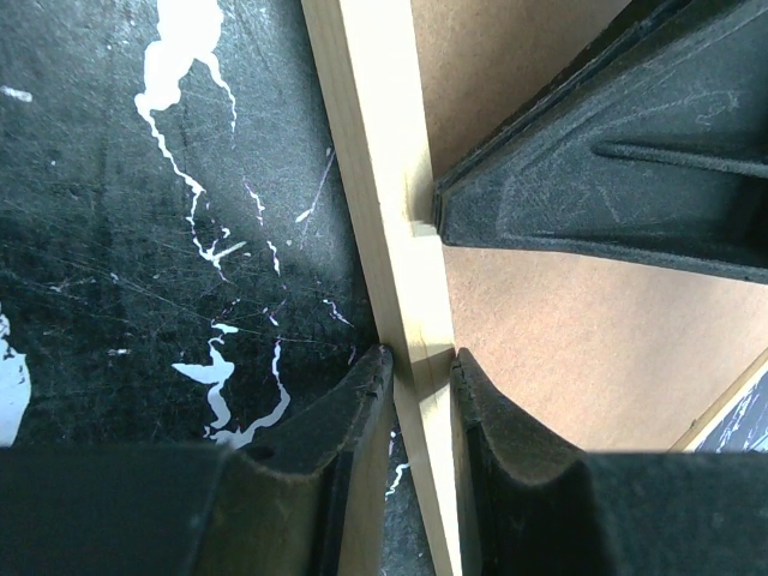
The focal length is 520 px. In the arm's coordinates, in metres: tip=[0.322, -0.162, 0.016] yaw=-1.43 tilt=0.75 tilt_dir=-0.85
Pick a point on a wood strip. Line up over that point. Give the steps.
Wood strip: at (737, 390)
Where the gripper would land: (418, 354)
Offset right in the picture: about 0.296 m
Offset up in the picture: about -0.159 m
Picture right, in the arm's axes = (cos(yaw), sin(yaw)) = (cos(-1.43), sin(-1.43)) = (0.140, -0.990)
Picture up, in the arm's axes = (-sin(yaw), cos(yaw)) = (0.990, 0.140)
Move = offset right * picture right + offset up * picture up = 0.296 * (0.140, -0.990) + (-0.159) * (0.990, 0.140) = (-0.116, -0.315) m
Goal = tip + move = (0.322, -0.162) + (-0.116, -0.315) = (0.206, -0.477) m
Length of the move = sqrt((-0.116)^2 + (-0.315)^2) = 0.336 m
Lined up already (within 0.02 m)? 0.336 >= 0.02, so no
